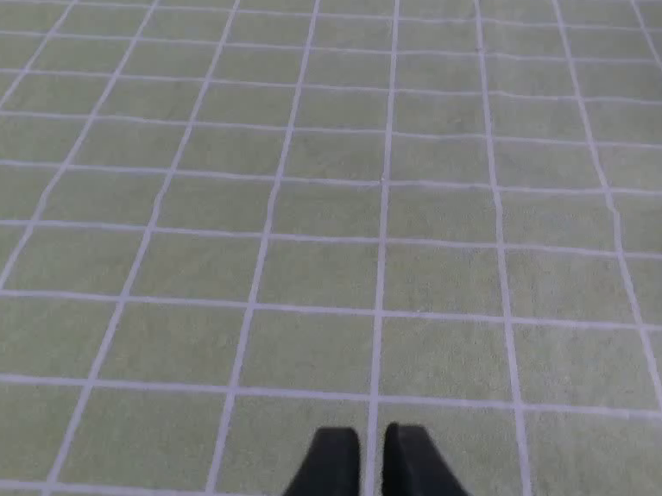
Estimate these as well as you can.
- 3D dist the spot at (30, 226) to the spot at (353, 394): 6.4 inches
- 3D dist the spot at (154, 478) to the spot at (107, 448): 0.8 inches
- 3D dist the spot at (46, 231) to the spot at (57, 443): 4.3 inches
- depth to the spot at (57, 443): 10.1 inches
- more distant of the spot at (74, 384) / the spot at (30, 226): The spot at (30, 226)
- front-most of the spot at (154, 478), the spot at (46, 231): The spot at (154, 478)
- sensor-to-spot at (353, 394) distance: 10.7 inches
